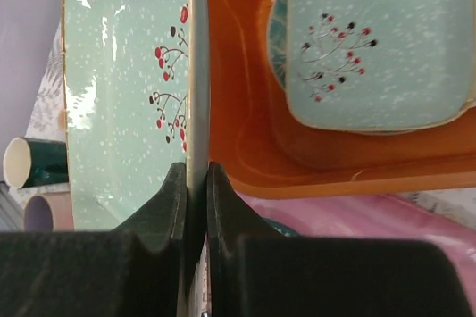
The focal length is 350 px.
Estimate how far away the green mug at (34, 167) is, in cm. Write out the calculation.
Actual span ≈ 7.6 cm
Edges: (33, 138), (36, 185)
Span in the image = √((36 - 33)² + (185 - 138)²) = 47 px
Distance from the camera = focal length · actual span / span in the image = 350 · 7.6 / 47 = 56.6 cm
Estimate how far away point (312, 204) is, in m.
0.388
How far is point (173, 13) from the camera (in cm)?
15.8
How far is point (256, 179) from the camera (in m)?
0.279
